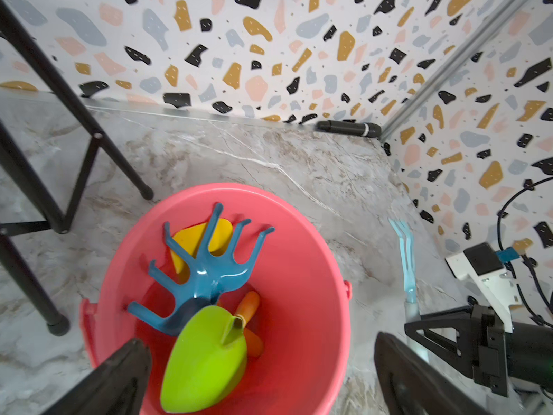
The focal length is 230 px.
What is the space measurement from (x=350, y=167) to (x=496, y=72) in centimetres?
37.5

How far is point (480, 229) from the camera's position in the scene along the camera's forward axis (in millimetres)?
623

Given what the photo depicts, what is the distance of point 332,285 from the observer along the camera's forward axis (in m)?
0.236

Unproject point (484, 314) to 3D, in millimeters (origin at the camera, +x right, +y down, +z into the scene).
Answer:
(244, 118, 285)

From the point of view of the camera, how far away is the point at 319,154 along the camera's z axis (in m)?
0.610

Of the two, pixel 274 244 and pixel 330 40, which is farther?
pixel 330 40

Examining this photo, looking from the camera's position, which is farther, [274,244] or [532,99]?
[532,99]

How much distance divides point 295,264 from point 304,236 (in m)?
0.040

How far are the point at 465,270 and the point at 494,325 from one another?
58 mm

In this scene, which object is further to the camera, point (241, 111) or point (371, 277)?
point (241, 111)

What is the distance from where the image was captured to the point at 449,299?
0.569 m

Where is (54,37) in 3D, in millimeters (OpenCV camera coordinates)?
(-336, -241, 340)

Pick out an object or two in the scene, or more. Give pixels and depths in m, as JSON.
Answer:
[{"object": "green spade", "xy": [204, 362], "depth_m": 0.188}, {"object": "yellow shovel", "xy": [220, 233], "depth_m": 0.263}, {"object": "orange handle", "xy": [247, 305], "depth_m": 0.308}, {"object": "blue rake", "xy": [207, 265], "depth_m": 0.252}]

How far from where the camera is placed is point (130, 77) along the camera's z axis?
41.8 centimetres

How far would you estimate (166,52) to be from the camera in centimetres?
40.8

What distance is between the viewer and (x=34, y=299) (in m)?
0.205

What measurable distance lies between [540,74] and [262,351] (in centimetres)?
75.7

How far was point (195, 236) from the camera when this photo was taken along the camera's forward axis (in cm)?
25.0
